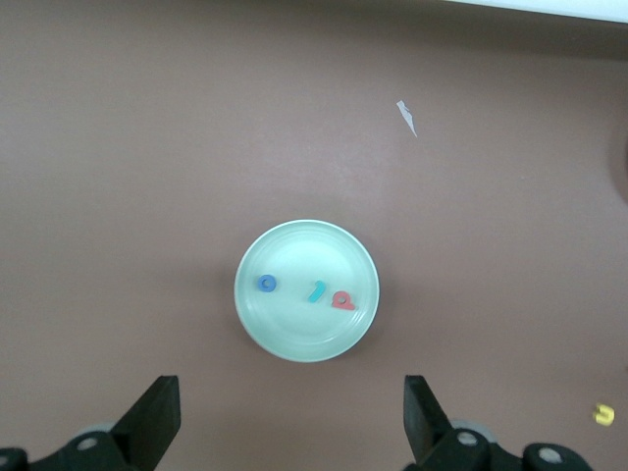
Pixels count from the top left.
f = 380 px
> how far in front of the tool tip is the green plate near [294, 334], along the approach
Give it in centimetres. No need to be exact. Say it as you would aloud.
Thirty-seven centimetres
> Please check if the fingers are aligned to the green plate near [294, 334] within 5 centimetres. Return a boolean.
False
